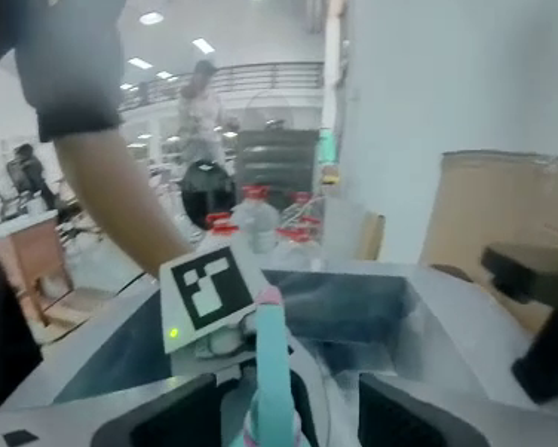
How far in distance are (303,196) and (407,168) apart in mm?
622

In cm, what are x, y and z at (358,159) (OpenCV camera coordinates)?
(54.4, -45.5, 150.7)

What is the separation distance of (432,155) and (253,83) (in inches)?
245.19

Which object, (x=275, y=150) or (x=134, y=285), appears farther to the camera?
(x=275, y=150)

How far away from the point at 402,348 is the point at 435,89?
0.645m

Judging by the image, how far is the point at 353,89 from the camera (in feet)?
5.865

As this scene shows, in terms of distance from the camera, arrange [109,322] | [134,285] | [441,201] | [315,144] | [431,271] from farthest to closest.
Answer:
[315,144], [441,201], [431,271], [134,285], [109,322]

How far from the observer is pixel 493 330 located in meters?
0.171

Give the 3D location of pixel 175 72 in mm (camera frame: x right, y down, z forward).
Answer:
(-2528, -3826, 4946)

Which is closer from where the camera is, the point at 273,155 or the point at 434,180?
the point at 434,180

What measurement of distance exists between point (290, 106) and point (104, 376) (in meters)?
6.223

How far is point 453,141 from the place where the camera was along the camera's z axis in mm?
429

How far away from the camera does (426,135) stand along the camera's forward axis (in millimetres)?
559

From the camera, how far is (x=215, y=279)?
0.575 feet

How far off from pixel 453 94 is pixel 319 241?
70.0 cm

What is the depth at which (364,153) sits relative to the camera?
135.4 centimetres

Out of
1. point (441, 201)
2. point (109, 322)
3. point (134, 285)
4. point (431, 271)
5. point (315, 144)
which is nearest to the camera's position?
point (109, 322)

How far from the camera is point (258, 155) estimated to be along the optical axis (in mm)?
1353

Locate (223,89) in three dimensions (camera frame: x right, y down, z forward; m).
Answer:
(-1.499, -3.652, 5.744)

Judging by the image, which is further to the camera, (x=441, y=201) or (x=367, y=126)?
(x=367, y=126)

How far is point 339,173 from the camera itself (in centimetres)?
233.5

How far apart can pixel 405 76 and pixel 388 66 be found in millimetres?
261

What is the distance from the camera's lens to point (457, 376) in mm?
142
